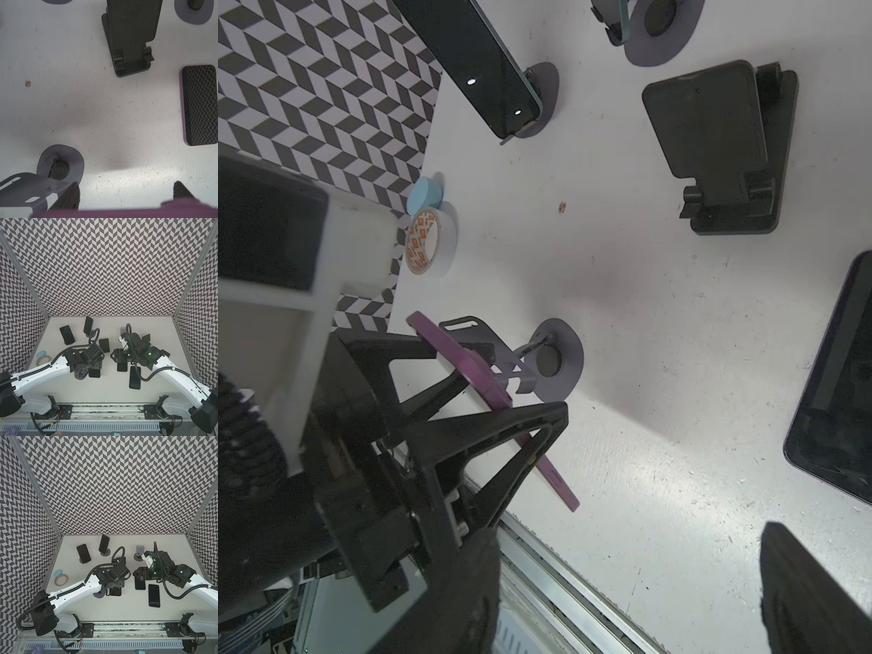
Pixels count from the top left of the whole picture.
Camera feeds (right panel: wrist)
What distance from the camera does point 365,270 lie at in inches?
5.66

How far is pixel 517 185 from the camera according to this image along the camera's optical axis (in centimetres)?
47.0

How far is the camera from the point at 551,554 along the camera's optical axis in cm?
37.0

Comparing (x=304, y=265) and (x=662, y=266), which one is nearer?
(x=304, y=265)

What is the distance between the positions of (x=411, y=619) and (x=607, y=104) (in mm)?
421

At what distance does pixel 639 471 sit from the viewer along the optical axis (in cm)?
30.8

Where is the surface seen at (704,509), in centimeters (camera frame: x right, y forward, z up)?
(12.7, 26.4, -13.6)

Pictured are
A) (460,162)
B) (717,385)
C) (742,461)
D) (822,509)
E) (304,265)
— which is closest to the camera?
(304,265)

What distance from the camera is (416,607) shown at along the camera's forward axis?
0.232 ft

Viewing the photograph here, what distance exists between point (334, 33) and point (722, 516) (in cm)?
72.3

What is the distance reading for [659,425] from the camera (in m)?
0.299

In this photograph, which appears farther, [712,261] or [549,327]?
[549,327]

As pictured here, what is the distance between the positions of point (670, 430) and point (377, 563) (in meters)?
0.223

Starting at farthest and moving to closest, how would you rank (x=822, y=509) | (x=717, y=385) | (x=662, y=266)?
(x=662, y=266) → (x=717, y=385) → (x=822, y=509)

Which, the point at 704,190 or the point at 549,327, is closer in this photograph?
the point at 704,190

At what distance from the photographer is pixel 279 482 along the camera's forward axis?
0.140 meters

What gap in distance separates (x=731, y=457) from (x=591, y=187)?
280 millimetres

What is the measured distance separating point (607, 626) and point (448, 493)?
0.269 m

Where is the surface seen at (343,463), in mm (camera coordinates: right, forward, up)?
(-68, 144, -46)

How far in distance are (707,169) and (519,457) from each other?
0.214m

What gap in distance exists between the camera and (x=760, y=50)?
0.276 meters

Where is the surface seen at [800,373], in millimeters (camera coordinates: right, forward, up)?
(182, 228, -30)

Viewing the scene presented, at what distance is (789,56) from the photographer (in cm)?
25.9
